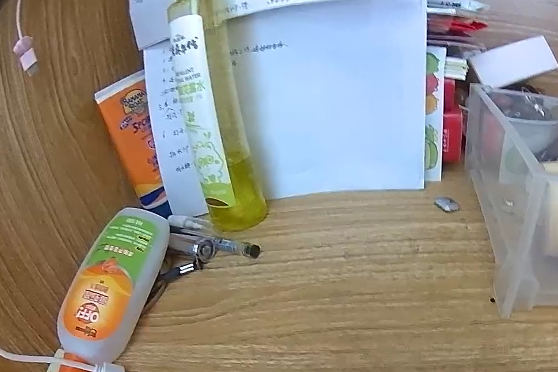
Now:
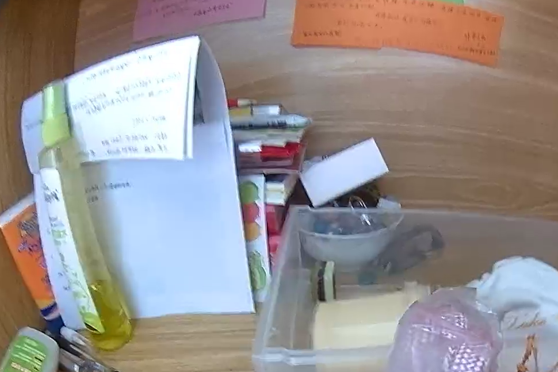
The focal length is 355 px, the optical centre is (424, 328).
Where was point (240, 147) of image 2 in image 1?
[430, 11]
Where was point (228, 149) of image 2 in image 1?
[421, 8]
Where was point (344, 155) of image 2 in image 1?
[514, 45]
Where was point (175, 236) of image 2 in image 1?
[339, 100]
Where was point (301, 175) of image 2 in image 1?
[474, 58]
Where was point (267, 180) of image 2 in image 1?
[448, 53]
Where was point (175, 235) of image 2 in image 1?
[340, 99]
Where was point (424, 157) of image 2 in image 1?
out of view
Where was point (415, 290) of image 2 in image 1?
out of view
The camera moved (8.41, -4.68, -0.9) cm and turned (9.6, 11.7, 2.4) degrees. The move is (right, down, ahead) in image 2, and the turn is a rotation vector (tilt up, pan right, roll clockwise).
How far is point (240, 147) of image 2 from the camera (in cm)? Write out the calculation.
Match in image 1: (430, 11)
Lens distortion: too large to triangulate
Depth by eye ≈ 19.3 cm
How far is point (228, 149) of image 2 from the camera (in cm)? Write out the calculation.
Match in image 1: (421, 8)
Lens distortion: too large to triangulate
Depth by eye ≈ 18.3 cm
